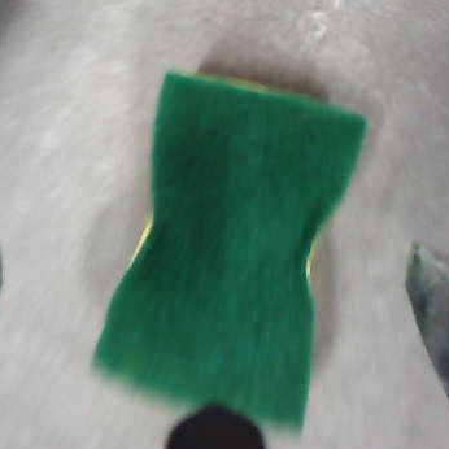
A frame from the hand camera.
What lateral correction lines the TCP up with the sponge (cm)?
0.8 right
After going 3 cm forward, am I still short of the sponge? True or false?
True.
